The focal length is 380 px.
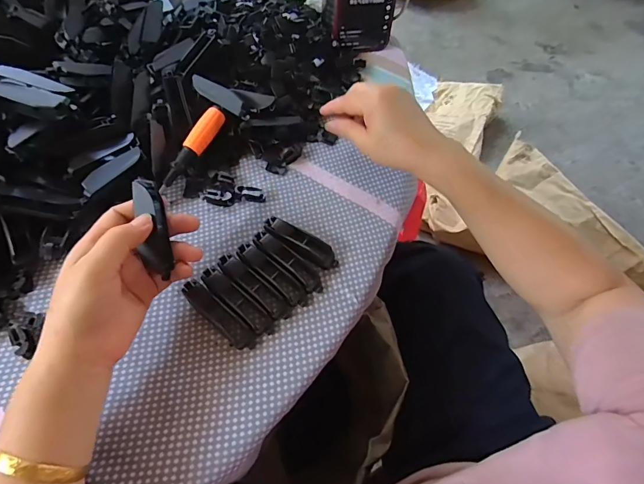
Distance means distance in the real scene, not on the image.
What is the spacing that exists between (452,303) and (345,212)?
306 mm

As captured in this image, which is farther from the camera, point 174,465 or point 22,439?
point 174,465

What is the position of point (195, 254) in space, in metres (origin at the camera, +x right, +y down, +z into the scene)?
(-0.095, 0.009, 0.278)

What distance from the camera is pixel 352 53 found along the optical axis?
0.497 meters

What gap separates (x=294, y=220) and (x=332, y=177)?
69 mm

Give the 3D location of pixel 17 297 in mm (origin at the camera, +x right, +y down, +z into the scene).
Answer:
(-251, 46, 300)

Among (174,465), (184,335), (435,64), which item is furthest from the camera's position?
(435,64)

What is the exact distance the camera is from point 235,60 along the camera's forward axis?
40.4cm

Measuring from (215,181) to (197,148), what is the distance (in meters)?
0.037

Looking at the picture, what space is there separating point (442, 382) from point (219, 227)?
1.506ft

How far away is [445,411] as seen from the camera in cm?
62.1

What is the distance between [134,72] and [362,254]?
294 mm

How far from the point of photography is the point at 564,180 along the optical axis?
4.107 feet

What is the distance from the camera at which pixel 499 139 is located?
1.641 meters

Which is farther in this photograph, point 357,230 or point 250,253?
point 357,230

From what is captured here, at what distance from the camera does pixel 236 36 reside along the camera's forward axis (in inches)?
15.80

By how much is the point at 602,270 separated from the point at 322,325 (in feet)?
0.818

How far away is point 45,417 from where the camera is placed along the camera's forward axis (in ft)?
0.703

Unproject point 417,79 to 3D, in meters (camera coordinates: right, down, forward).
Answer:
(0.421, -0.725, 1.663)

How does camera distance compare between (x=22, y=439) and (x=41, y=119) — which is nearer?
(x=22, y=439)

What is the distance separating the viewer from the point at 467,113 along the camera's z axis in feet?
4.893

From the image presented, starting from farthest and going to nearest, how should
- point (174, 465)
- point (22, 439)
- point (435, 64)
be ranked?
point (435, 64) → point (174, 465) → point (22, 439)

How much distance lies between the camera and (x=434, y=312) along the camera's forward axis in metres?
0.623
